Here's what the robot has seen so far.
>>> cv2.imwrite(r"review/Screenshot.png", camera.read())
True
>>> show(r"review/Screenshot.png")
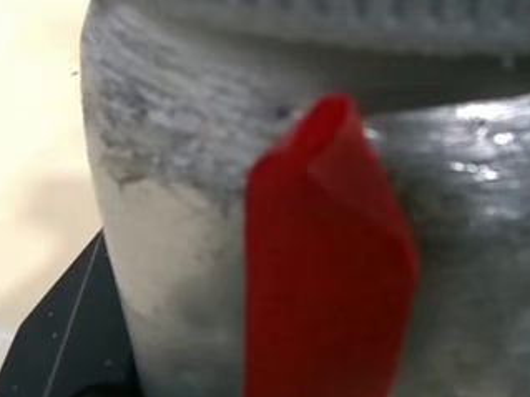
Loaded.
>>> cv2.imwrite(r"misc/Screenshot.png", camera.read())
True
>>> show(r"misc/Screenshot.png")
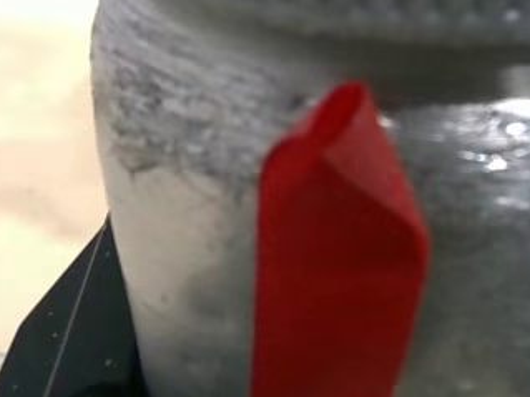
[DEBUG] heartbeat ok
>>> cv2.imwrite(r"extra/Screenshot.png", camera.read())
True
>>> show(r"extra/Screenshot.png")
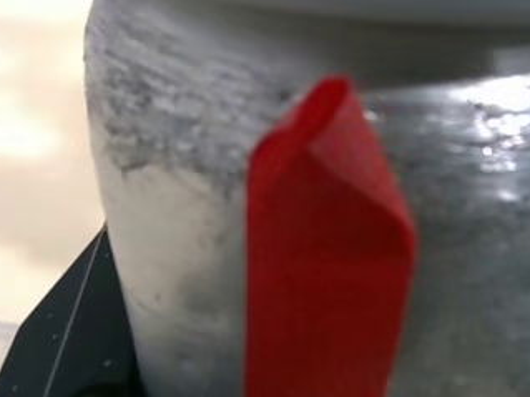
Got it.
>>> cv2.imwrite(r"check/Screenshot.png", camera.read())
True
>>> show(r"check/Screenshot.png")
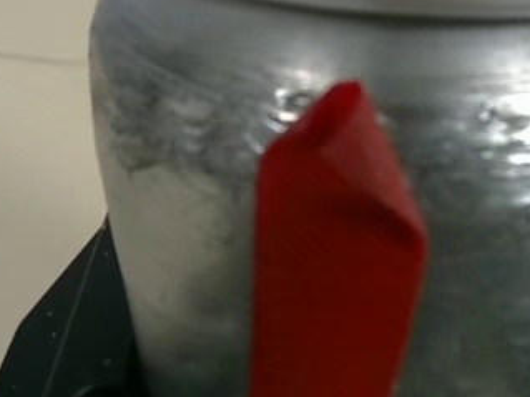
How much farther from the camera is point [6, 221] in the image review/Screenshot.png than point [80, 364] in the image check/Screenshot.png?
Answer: 22.7 centimetres
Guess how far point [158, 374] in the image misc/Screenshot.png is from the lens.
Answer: ~6.2 centimetres
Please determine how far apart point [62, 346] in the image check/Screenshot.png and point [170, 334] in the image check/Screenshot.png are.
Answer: ~1.3 centimetres
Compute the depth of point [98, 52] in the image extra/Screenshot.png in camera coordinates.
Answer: ~6.1 centimetres
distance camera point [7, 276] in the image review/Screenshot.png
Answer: ~26.5 centimetres
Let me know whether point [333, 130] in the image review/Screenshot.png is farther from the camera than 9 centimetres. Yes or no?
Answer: no
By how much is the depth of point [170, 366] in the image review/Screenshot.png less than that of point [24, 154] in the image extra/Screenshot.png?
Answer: 25.7 centimetres
